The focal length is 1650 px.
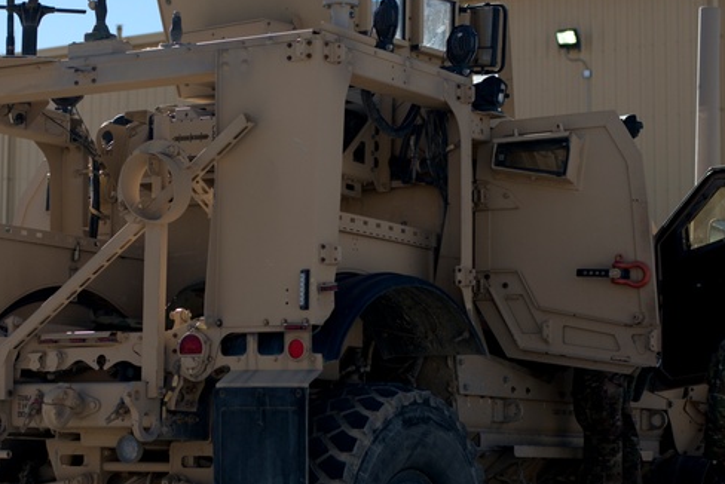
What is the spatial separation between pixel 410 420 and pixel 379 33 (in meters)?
2.18

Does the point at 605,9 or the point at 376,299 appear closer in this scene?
the point at 376,299

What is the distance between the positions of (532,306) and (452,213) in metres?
0.86

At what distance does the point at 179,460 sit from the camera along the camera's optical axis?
783 cm

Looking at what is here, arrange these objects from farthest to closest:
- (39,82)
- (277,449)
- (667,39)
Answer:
(667,39)
(39,82)
(277,449)

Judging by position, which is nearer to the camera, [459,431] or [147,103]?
[459,431]

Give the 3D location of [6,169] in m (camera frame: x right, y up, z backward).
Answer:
(-6.72, 1.36, -30.99)

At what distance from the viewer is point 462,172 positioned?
28.8 ft

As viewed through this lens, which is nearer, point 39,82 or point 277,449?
point 277,449

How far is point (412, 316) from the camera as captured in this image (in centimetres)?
854

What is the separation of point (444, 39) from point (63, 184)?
235 centimetres

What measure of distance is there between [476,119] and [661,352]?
2042 mm

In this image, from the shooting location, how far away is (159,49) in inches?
321

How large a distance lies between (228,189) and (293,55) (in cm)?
69

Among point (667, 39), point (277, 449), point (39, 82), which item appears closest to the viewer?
point (277, 449)

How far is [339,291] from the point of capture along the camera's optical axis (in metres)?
7.69

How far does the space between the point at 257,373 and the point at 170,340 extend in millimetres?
551

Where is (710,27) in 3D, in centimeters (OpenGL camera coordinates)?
(268, 165, -1290)

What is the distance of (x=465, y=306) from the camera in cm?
880

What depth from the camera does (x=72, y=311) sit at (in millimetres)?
8947

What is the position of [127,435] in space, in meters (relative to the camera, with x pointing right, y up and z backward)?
(-1.10, -0.91, -7.70)

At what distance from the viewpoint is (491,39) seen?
9.77 meters

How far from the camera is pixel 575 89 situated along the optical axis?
89.1 feet
